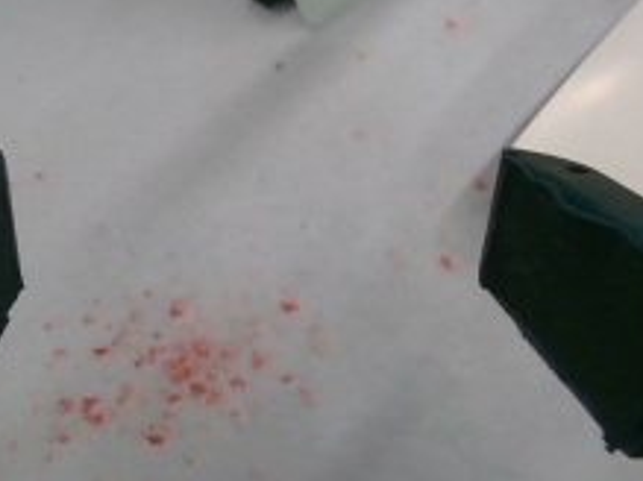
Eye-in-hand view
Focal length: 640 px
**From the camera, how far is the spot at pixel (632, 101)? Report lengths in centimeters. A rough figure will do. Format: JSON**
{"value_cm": 19}

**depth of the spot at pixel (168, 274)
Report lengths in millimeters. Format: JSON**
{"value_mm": 189}

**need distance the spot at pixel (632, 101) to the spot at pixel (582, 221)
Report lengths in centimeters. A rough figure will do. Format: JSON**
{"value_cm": 12}

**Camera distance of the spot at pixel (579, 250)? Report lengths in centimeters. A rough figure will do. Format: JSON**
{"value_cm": 9}

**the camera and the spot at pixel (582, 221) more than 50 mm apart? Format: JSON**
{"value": true}

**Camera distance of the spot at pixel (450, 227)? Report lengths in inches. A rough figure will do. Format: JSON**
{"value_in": 8}

